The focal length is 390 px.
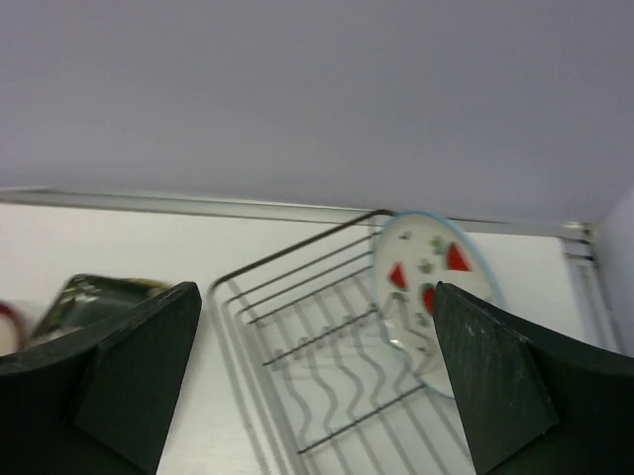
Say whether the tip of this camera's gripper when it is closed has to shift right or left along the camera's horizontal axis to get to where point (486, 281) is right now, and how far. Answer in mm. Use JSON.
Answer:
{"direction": "right", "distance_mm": 147}

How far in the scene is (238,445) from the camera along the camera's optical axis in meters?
0.447

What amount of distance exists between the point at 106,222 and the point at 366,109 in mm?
485

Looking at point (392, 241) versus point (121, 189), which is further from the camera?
point (121, 189)

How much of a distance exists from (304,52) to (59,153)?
473mm

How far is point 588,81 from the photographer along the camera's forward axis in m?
0.412

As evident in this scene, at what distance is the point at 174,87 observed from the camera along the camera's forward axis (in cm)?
50.0

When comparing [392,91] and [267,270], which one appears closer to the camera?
[392,91]

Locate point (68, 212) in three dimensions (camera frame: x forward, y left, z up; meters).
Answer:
(0.698, 0.442, 0.043)

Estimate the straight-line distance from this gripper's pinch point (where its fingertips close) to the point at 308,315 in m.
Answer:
0.393

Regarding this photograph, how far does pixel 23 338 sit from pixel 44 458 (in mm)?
568

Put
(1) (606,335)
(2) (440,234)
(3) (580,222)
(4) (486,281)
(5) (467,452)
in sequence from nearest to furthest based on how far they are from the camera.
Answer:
1. (4) (486,281)
2. (2) (440,234)
3. (5) (467,452)
4. (1) (606,335)
5. (3) (580,222)

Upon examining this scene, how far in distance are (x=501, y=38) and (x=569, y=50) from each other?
7.0cm

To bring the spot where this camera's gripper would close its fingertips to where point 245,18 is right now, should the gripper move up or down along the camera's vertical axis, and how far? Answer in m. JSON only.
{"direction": "up", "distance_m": 0.253}

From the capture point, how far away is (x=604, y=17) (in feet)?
1.185

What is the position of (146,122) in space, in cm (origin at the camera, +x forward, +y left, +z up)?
(55.8, 24.1, 16.4)

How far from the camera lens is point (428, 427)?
0.437 metres

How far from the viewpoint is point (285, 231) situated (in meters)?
0.626

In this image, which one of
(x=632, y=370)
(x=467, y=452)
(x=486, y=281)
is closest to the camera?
(x=632, y=370)

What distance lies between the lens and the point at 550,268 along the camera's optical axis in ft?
1.800

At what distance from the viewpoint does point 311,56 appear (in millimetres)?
438

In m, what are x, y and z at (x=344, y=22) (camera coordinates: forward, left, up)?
(0.400, -0.032, 0.221)

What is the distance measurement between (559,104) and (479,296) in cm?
26.6

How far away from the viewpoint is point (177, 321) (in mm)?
127

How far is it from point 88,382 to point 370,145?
0.496 metres

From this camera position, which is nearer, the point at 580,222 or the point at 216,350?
the point at 216,350

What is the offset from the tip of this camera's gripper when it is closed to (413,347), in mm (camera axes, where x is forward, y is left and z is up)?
(322, -121, -115)
